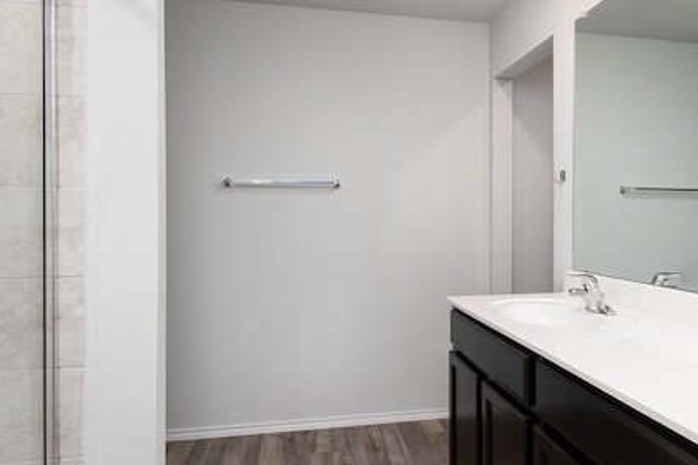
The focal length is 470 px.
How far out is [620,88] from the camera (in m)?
1.60

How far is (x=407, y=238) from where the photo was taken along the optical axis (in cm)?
275

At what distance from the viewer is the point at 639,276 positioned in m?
1.52

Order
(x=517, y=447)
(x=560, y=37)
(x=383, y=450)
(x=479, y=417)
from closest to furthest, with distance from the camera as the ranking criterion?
(x=517, y=447)
(x=479, y=417)
(x=560, y=37)
(x=383, y=450)

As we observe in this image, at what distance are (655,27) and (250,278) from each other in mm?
2186

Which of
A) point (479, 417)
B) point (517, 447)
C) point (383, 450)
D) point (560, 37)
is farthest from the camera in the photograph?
point (383, 450)

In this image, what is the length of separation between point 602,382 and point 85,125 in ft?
5.63

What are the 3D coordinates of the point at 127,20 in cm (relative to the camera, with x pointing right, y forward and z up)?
(-73, 168, 71)

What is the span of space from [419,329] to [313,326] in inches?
24.3

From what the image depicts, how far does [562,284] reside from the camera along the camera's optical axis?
1.95m

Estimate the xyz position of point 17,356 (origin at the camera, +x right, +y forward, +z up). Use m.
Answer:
(-1.00, 1.60, -0.38)

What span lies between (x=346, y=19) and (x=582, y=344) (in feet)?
7.33

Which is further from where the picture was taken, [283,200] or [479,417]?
[283,200]

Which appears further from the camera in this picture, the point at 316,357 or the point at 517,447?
the point at 316,357

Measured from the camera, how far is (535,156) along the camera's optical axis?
2764 mm

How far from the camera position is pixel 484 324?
1513mm

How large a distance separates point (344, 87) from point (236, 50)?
1.98 feet

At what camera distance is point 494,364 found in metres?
1.41

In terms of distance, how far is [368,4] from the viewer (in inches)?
101

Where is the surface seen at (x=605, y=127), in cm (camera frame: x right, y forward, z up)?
(98, 169, 40)

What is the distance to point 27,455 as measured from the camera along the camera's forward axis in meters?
1.62

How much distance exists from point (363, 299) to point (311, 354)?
416 millimetres

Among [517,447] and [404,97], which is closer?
[517,447]
